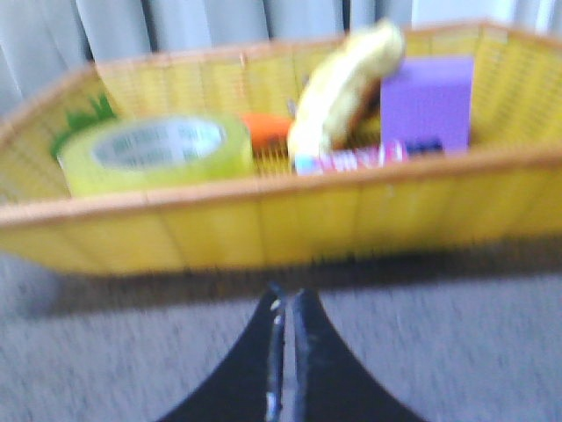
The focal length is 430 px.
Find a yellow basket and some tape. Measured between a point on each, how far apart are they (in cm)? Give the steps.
Yellow basket: pixel (496, 192), depth ≈ 19.4 cm
Tape: pixel (119, 156), depth ≈ 28.8 cm
Difference across the image ≈ 20.7 cm
Depth difference = 28.8 − 19.4 = 9.4 cm
Total distance = √(difference across the image² + depth difference²) = √(20.7² + 9.4²) = 22.7 cm
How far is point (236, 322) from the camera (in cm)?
21.1
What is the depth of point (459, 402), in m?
0.166
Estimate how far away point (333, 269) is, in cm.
24.0
